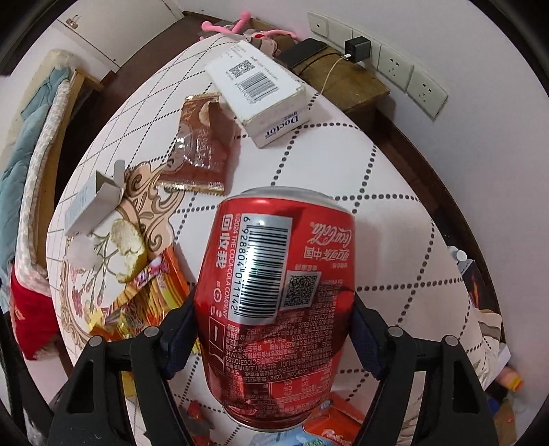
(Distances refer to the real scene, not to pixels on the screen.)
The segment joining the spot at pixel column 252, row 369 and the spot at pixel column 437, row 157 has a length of 0.56 metres.
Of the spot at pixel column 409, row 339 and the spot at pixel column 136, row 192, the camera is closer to the spot at pixel column 409, row 339.
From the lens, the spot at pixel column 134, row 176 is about 0.18 metres away.
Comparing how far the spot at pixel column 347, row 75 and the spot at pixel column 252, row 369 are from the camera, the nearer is the spot at pixel column 252, row 369.
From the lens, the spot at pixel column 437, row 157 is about 0.37 metres away.
